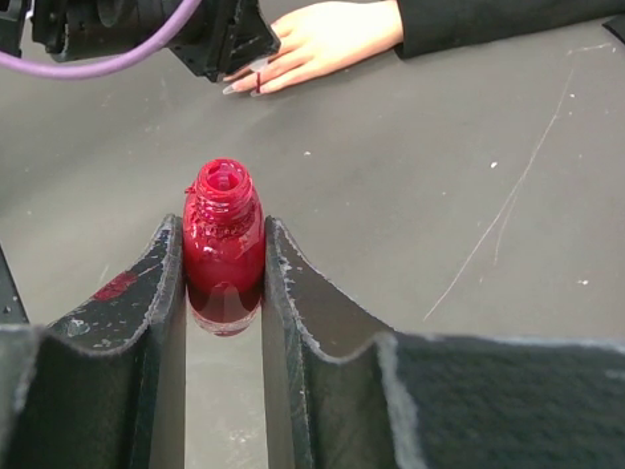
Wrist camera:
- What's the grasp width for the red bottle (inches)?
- 0.7 inches.
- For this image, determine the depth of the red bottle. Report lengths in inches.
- 4.5 inches.
